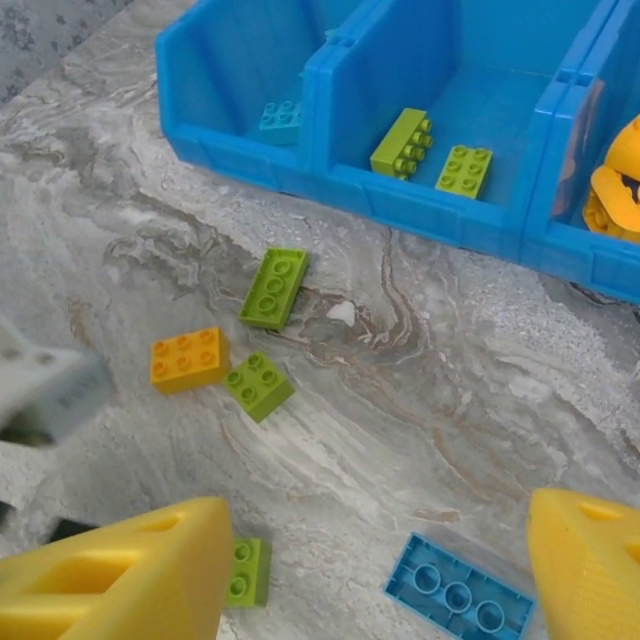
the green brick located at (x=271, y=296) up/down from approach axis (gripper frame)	Down 6.8 cm
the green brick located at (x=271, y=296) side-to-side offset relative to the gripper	Left 7.1 cm
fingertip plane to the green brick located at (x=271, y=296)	26.8 cm
